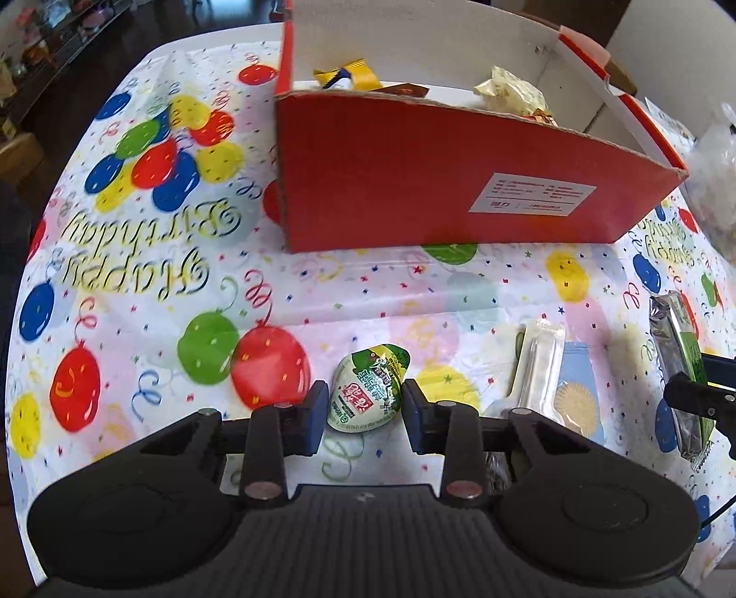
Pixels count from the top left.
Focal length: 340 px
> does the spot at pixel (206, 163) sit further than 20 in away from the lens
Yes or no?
no
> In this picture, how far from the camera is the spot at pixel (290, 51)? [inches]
5.5 in
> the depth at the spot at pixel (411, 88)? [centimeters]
21.3 cm
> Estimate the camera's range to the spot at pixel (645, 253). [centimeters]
25.6 cm
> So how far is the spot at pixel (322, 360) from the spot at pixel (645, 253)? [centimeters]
32.2 cm
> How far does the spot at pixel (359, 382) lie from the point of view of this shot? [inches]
5.9 in
